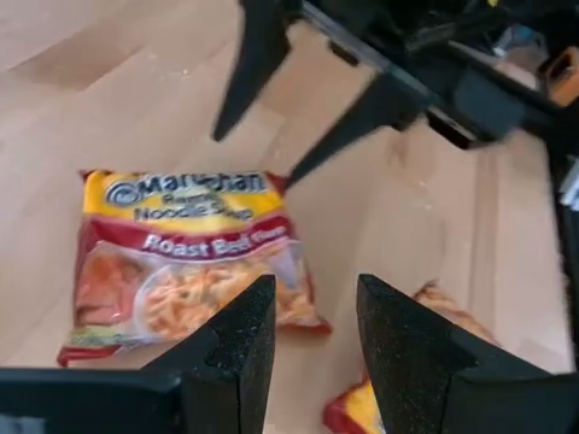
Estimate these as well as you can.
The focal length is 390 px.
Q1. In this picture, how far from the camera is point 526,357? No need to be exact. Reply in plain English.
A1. Along the camera's viewing axis, point 526,357 is 29 centimeters out.

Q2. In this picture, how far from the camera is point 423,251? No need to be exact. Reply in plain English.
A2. Along the camera's viewing axis, point 423,251 is 31 centimeters out.

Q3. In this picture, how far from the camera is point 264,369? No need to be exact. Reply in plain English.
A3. Along the camera's viewing axis, point 264,369 is 8 centimeters out.

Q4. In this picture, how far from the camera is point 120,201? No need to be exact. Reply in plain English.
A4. Along the camera's viewing axis, point 120,201 is 21 centimeters out.

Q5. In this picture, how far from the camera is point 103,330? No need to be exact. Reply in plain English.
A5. Along the camera's viewing axis, point 103,330 is 17 centimeters out.

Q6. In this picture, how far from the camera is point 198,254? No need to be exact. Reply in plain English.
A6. Along the camera's viewing axis, point 198,254 is 21 centimeters out.

